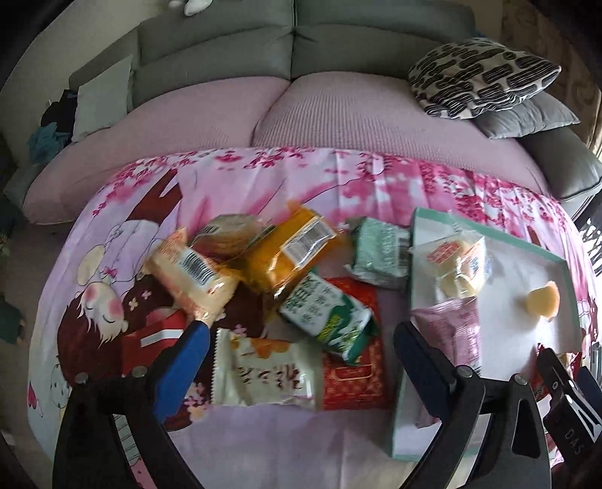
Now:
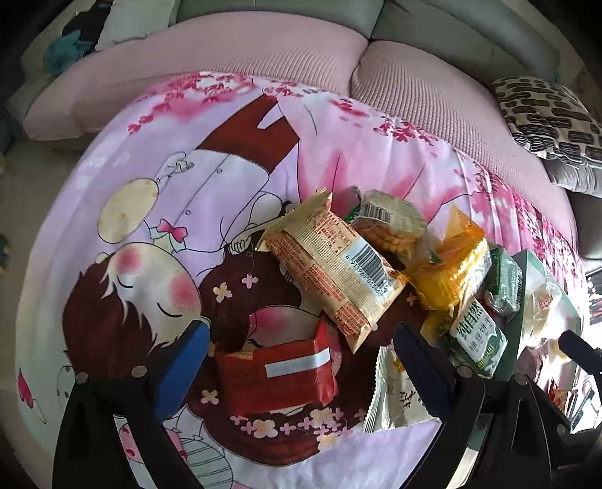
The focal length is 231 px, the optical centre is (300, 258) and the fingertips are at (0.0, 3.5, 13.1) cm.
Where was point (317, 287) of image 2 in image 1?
[167, 288]
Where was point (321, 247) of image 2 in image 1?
[164, 261]
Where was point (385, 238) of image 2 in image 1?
[214, 245]
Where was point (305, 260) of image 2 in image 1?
[159, 272]
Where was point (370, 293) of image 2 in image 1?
[193, 284]
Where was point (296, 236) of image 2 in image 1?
[154, 259]
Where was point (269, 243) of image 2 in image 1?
[147, 267]
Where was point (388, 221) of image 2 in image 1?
[214, 233]
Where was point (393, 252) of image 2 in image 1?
[229, 255]
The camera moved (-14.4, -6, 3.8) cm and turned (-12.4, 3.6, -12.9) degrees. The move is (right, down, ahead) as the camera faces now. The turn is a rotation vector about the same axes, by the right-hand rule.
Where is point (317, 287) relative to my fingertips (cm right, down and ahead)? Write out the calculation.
Same point in image 1: (167, 288)
Lens distortion: too large to triangulate
Depth ~ 14.1 cm
Right of the camera = (x - centre x) * depth / focal length = (317 - 300) * 14.1 / 231 = 1.0 cm
Down from the camera = (y - centre y) * depth / focal length = (287 - 258) * 14.1 / 231 = 1.8 cm
Offset = (right, down, depth) - fingertips = (1.0, 1.8, 14.1) - (0.0, 3.5, 13.1) = (1.0, -1.7, 1.0) cm
Between the fingers? maybe
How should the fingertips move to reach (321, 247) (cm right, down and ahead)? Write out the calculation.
Same point in image 1: (164, 261)
Lens distortion: too large to triangulate
Depth ~ 13.8 cm
Right of the camera = (x - centre x) * depth / focal length = (321 - 300) * 13.8 / 231 = 1.3 cm
Down from the camera = (y - centre y) * depth / focal length = (247 - 258) * 13.8 / 231 = -0.7 cm
Offset = (right, down, depth) - fingertips = (1.3, -0.7, 13.8) - (0.0, 3.5, 13.1) = (1.3, -4.2, 0.7) cm
Between the fingers? no
